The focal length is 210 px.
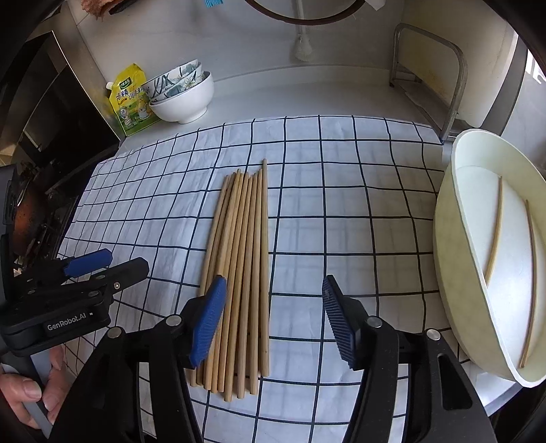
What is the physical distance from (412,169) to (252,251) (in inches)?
8.56

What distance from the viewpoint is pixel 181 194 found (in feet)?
0.833

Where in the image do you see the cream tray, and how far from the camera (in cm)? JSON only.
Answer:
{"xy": [454, 238], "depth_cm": 11.0}

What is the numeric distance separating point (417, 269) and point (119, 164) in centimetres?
52.1

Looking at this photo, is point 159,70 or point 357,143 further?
point 159,70

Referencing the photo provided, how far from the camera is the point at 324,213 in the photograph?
0.206 m

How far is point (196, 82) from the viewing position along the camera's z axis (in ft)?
0.917

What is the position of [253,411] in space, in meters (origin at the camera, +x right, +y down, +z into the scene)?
(-0.018, 0.151, 0.128)

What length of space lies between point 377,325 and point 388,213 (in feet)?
0.503

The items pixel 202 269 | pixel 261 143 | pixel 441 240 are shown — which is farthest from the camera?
pixel 261 143

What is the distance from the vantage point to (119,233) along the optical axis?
24.7 centimetres

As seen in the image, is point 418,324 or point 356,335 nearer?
point 356,335

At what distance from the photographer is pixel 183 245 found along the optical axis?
0.215 meters

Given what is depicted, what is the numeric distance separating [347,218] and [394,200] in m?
0.060

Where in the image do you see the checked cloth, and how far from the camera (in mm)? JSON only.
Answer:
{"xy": [341, 221], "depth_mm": 198}

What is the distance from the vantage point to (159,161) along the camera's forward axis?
0.298 m

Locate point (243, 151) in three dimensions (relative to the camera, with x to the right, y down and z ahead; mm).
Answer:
(-42, -110, 268)

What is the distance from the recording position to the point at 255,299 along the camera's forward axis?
0.572ft

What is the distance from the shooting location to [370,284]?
0.165 m
